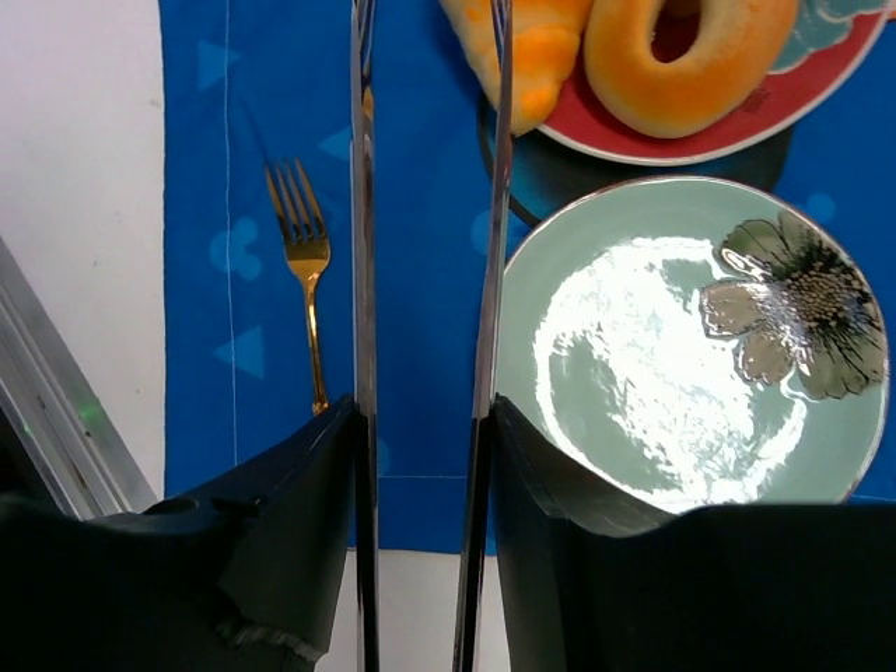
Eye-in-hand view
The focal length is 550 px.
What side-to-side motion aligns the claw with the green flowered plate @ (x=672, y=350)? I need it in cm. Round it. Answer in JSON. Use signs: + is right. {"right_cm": 12}
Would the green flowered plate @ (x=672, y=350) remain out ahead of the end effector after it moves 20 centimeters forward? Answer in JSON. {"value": false}
